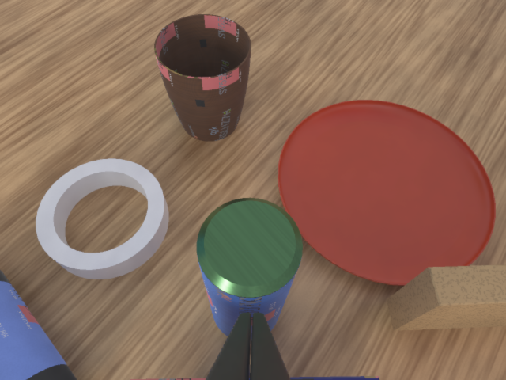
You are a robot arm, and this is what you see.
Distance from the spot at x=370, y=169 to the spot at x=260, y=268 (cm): 23 centimetres
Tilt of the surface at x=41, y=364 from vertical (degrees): 40 deg
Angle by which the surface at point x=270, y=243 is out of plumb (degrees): 90 deg
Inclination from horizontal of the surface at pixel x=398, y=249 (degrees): 0 deg
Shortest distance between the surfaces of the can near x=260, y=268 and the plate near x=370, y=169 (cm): 4 centimetres
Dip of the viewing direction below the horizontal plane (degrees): 59 deg
